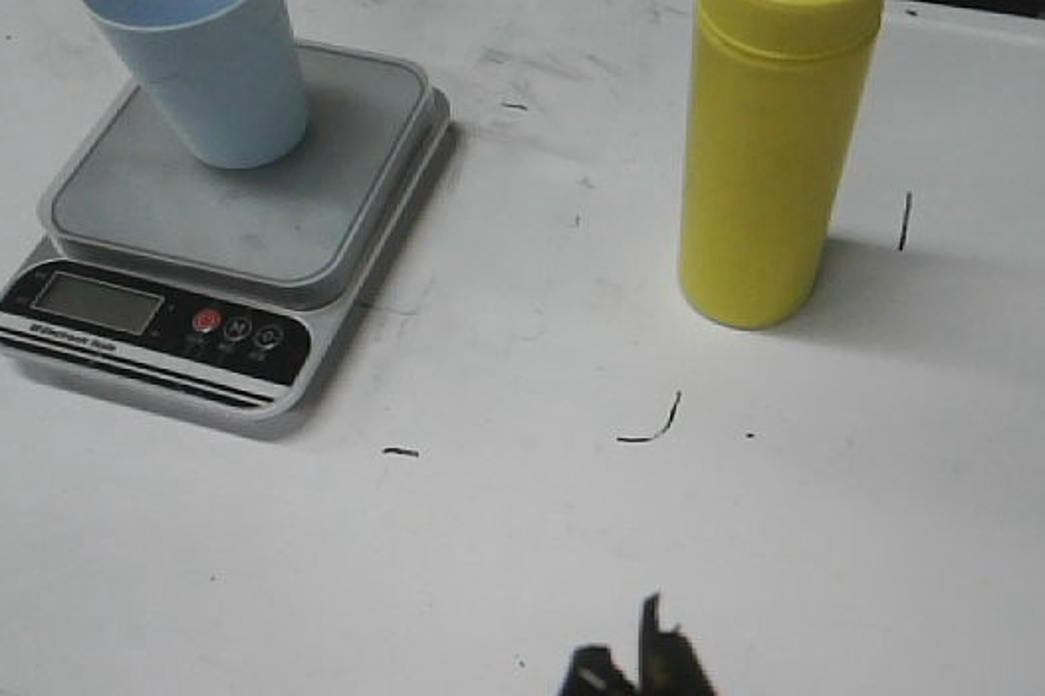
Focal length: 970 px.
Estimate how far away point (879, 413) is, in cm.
41.7
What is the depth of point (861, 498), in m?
0.40
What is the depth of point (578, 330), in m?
0.44
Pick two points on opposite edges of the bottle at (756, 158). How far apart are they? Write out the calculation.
Real size ~ 5.8 cm
Endpoints: (687, 153), (842, 165)
Size in the image = sqrt((842 - 687)**2 + (165 - 153)**2) = 155 px
